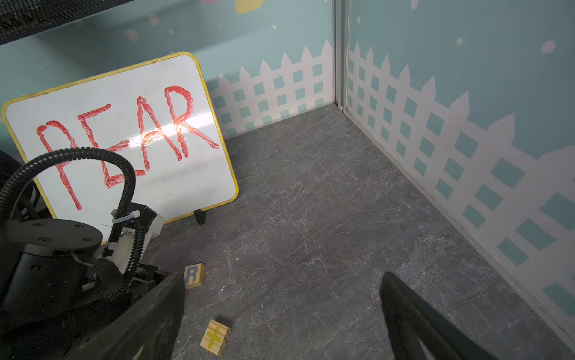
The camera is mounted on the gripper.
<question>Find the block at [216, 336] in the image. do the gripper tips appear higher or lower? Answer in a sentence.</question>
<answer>In the image, the gripper tips appear higher than the block at [216, 336].</answer>
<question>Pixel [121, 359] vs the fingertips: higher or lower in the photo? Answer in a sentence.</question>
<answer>In the photo, pixel [121, 359] appears lower than the fingertips.</answer>
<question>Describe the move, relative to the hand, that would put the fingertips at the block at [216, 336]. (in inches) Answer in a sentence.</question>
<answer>Travel 3.6 inches left, 8.6 inches down and 3.5 inches forward.</answer>
